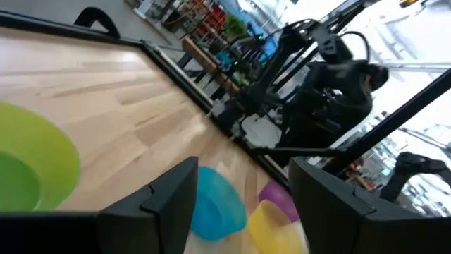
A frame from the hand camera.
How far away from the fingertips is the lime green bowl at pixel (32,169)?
roughly 23.5 centimetres
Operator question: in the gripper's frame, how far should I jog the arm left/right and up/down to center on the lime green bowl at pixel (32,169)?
left by 20.4 centimetres, then down by 5.9 centimetres
